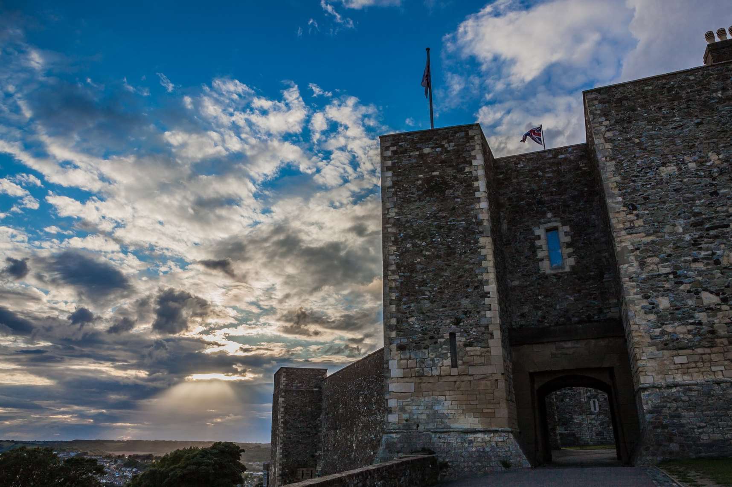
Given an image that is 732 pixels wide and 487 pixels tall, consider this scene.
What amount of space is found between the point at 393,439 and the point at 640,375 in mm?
5878

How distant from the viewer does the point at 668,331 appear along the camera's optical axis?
37.5ft

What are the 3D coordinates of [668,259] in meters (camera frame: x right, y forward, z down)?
(7.01, 11.90, 0.38)

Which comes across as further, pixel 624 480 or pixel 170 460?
pixel 170 460

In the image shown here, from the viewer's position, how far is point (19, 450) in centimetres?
2759

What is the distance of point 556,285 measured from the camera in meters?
14.4

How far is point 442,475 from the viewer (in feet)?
38.8

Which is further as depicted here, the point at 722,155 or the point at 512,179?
the point at 512,179

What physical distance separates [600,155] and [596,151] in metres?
0.28

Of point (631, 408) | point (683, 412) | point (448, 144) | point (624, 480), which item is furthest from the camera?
point (448, 144)

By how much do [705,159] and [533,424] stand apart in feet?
25.7

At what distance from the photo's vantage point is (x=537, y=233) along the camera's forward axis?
591 inches

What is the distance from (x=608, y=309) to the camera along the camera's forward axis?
44.8 ft

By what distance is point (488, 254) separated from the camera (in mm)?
13602

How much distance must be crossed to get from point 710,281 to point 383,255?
7876mm

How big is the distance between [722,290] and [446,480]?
744 centimetres

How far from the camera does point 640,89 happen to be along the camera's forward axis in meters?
13.6

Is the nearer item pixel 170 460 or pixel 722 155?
pixel 722 155

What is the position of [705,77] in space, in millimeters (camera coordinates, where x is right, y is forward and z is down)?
(8661, 13070, -4224)

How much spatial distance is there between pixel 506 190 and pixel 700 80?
5624 millimetres

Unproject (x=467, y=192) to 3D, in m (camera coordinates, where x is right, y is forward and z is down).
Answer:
(2.88, 14.50, -1.45)

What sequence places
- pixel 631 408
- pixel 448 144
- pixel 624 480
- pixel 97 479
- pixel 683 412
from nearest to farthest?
pixel 624 480 < pixel 683 412 < pixel 631 408 < pixel 448 144 < pixel 97 479

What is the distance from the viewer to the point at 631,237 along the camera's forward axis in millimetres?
12359
